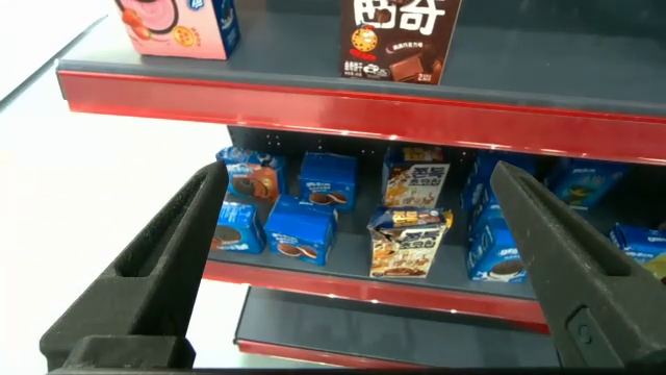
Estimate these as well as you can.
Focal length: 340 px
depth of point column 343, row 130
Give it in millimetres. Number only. 313
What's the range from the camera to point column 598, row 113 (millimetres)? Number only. 282
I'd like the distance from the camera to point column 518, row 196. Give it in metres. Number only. 0.109
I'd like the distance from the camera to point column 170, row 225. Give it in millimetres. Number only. 97
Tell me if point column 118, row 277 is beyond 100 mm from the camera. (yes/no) no
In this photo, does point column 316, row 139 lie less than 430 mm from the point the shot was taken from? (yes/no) no
